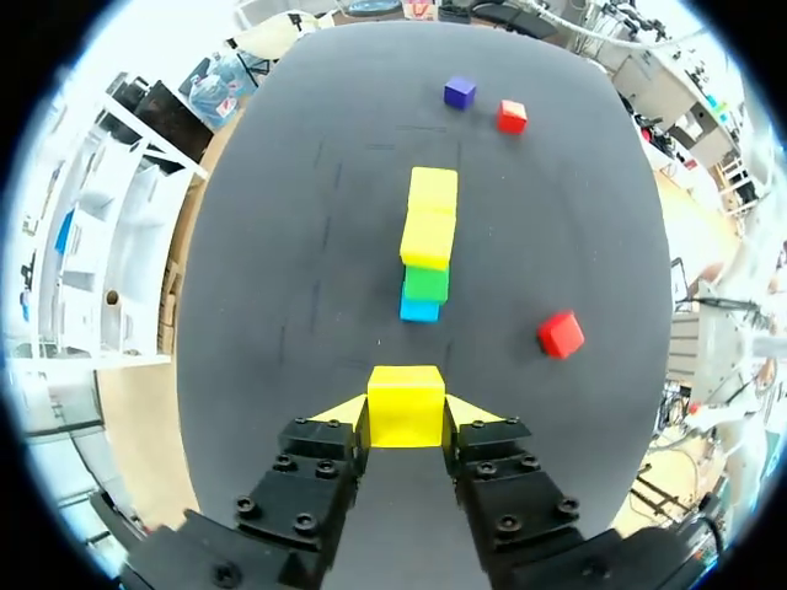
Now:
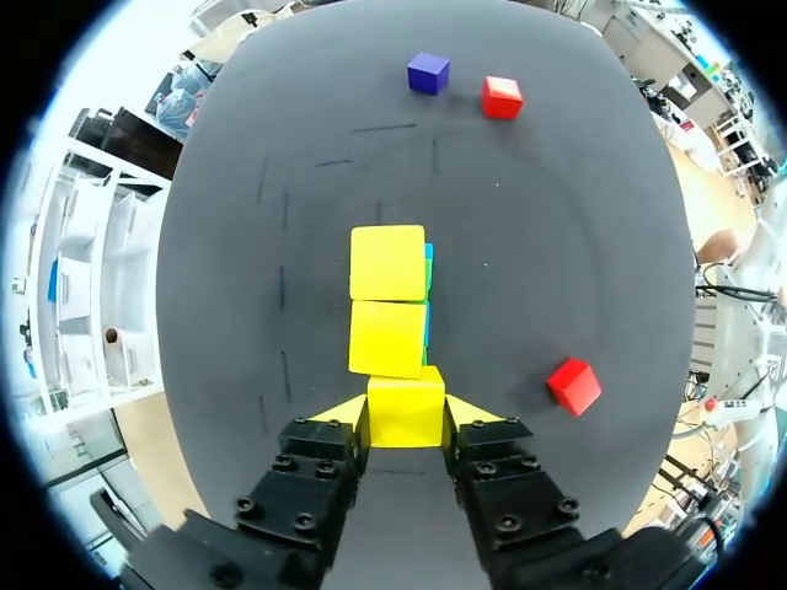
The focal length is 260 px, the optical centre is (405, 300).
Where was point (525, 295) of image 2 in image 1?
[522, 263]
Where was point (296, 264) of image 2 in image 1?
[340, 219]
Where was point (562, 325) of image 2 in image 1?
[551, 291]
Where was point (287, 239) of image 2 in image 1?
[334, 199]
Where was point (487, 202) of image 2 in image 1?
[496, 191]
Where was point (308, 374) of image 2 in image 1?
[334, 310]
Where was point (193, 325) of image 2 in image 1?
[227, 265]
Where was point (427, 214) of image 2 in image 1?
hidden
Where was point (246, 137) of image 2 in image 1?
[303, 118]
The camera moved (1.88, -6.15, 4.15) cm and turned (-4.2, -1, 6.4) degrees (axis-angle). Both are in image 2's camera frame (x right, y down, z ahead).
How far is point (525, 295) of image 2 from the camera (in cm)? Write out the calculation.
Match in image 1: (522, 263)
Lens distortion: too large to triangulate
Depth ~ 18.4 cm
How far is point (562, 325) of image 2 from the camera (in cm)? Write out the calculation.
Match in image 1: (551, 291)
Lens distortion: too large to triangulate
Depth ~ 18.1 cm
